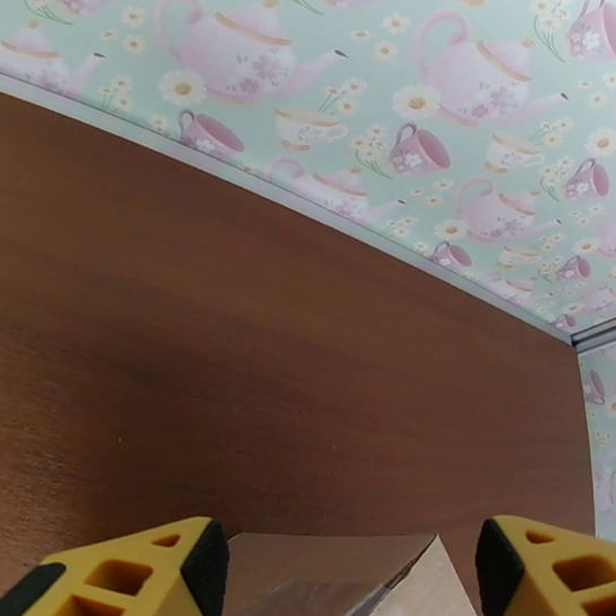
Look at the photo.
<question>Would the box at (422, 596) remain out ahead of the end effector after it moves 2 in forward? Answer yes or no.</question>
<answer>no</answer>
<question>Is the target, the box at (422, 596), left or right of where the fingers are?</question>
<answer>Going by the photo, right.</answer>
